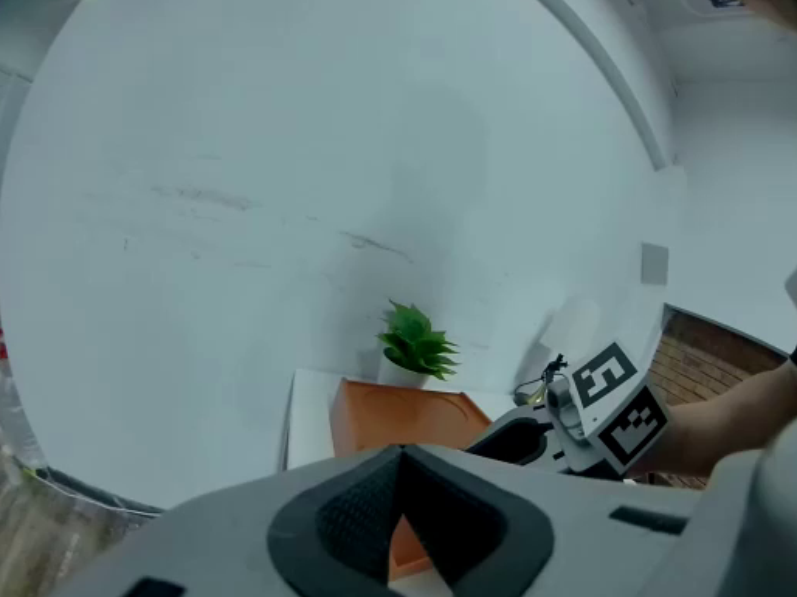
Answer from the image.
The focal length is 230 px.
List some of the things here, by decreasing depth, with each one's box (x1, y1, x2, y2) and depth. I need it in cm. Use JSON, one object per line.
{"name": "green potted plant", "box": [378, 301, 457, 388], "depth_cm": 41.9}
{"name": "orange box", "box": [330, 378, 492, 580], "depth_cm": 29.5}

